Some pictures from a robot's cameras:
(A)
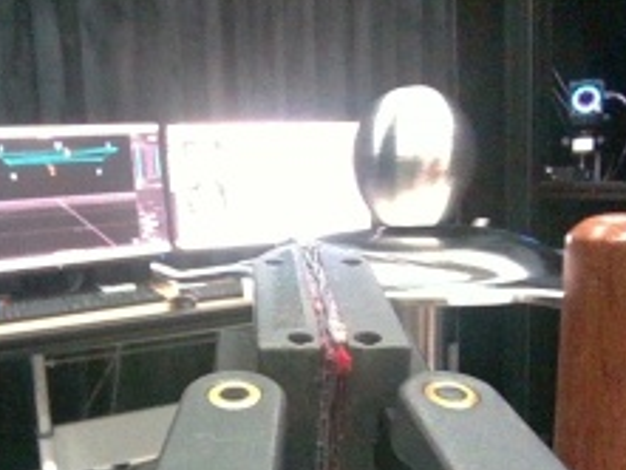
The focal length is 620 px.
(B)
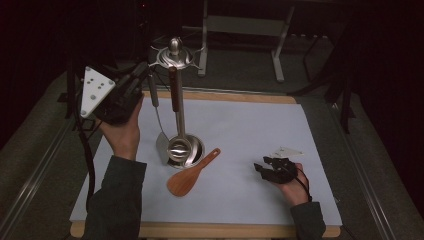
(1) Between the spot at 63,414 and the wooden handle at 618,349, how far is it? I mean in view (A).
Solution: Around 1.92 m.
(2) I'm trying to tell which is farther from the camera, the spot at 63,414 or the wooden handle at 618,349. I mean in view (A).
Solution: The spot at 63,414 is further away.
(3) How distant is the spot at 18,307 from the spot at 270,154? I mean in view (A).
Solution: Just about 0.79 m.
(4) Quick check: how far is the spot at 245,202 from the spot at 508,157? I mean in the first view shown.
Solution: Just about 0.69 m.
